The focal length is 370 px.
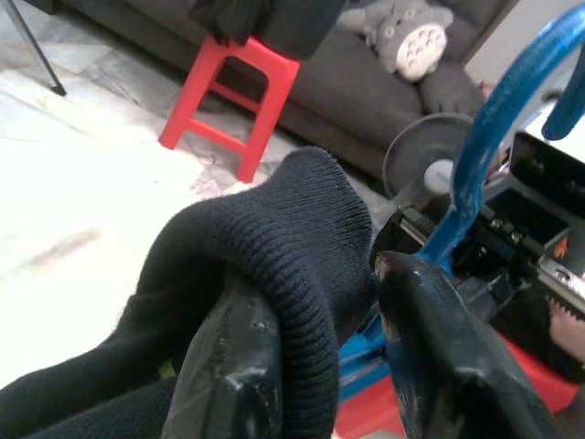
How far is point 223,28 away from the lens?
91.4 cm

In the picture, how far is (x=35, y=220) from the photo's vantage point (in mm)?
821

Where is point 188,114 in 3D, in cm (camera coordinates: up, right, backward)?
(32.1, -31.7, -110.5)

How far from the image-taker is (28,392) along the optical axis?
3.85 inches

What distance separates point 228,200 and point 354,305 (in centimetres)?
4.0

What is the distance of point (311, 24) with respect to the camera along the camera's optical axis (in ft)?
3.211

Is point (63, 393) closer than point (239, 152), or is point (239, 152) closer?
point (63, 393)

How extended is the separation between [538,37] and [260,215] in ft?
0.255

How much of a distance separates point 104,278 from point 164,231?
827mm

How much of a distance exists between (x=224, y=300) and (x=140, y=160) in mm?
1102

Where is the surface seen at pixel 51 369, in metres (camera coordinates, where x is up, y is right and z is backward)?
(-0.043, -0.070, -0.106)

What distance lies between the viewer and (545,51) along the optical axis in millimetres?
83

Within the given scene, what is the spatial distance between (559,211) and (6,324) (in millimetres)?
847

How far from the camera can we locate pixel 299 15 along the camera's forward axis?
95.4cm

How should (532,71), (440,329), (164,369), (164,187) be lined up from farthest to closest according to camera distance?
(164,187), (164,369), (532,71), (440,329)

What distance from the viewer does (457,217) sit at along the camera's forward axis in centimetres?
11.3

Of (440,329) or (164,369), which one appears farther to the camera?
(164,369)

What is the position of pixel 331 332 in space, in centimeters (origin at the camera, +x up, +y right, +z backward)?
(-2.1, 0.7, -6.9)

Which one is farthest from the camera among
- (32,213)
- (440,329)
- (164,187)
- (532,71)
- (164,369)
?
(164,187)

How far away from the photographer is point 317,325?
0.221ft

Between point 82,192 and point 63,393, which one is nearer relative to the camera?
point 63,393

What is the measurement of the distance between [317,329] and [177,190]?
1058 mm

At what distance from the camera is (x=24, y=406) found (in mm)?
96
